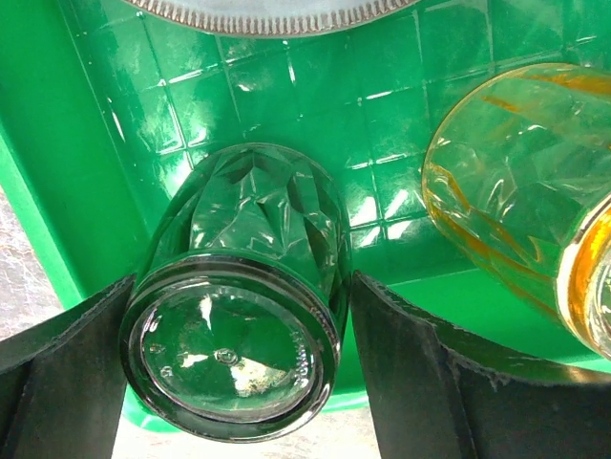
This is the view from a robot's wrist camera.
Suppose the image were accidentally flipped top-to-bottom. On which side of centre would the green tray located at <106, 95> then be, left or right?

left

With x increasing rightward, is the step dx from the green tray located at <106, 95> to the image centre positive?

yes

